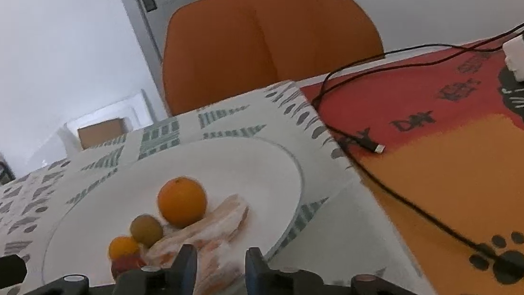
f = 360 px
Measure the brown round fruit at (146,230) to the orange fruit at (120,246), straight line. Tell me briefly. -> About 2.4 cm.
